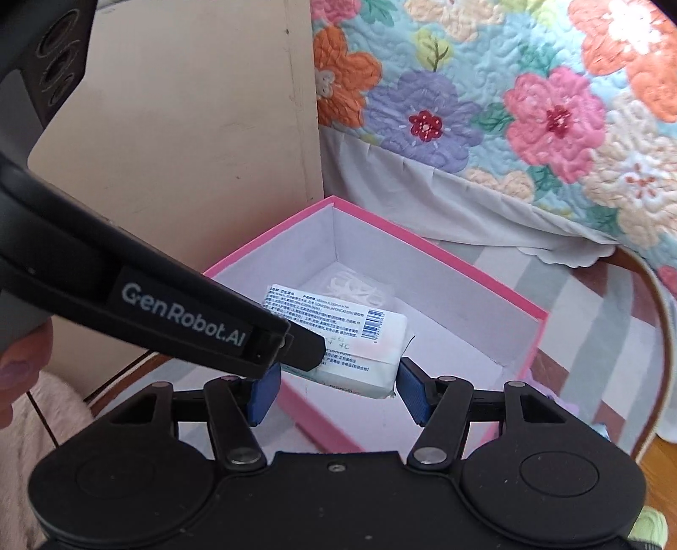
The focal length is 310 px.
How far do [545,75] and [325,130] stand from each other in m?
0.34

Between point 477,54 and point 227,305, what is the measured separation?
0.44 m

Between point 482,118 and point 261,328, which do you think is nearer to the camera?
point 261,328

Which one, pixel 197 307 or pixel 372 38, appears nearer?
pixel 197 307

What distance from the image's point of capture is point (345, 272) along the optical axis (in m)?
0.40

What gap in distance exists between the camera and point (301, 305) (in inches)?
6.06

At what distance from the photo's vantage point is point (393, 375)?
132mm

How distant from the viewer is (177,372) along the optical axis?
0.34 m

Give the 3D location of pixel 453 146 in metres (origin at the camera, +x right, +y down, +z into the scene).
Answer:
(0.160, -0.202, 0.379)

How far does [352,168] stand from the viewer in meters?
0.46

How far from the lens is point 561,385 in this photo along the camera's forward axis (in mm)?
304

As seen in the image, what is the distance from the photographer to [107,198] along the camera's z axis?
0.767 feet

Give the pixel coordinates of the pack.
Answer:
[360, 339]

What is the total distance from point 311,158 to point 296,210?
7.7 cm

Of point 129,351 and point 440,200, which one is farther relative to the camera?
point 440,200

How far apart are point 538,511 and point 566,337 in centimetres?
41.1

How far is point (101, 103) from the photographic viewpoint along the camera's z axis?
0.18 meters

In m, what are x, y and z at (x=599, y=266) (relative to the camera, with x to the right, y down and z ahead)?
(0.398, -0.041, 0.352)
